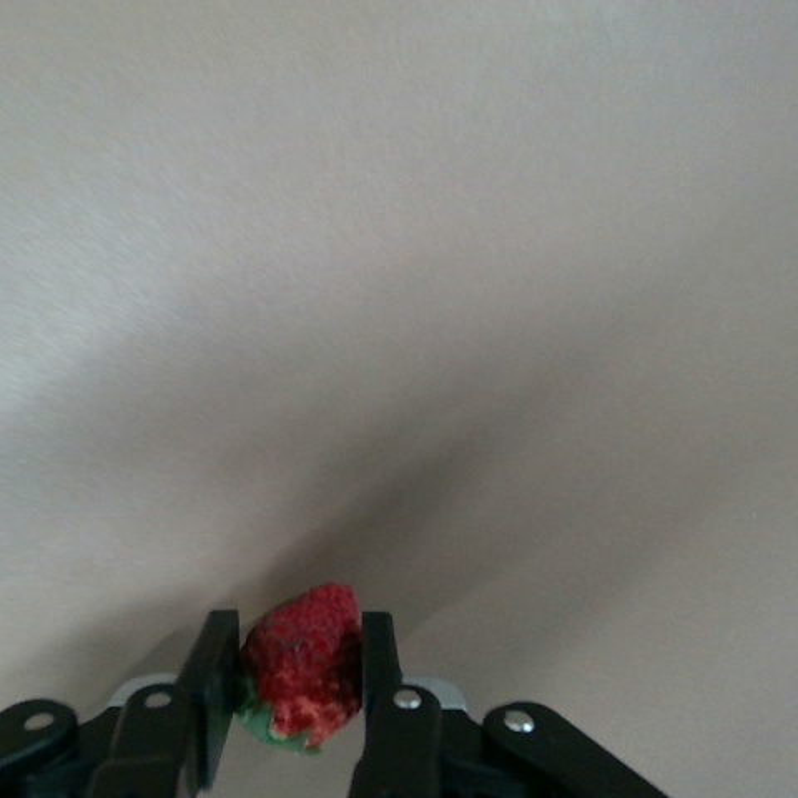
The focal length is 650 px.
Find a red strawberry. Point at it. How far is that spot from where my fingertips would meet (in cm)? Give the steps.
Where the fingertips would meet: at (297, 649), depth ≈ 16.4 cm
Red strawberry: at (301, 655), depth ≈ 14.2 cm
Forward = object depth - fingertip depth = 14.2 - 16.4 = -2.2 cm
Right of the fingertips ≈ 0.2 cm
Down from the fingertips ≈ -0.7 cm
Straight-line distance = sqrt(forward^2 + right^2 + down^2) = sqrt((-2.2)^2 + 0.2^2 + (-0.7)^2) = 2.3 cm
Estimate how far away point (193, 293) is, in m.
0.162
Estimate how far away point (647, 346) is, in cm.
19.1
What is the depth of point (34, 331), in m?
0.155
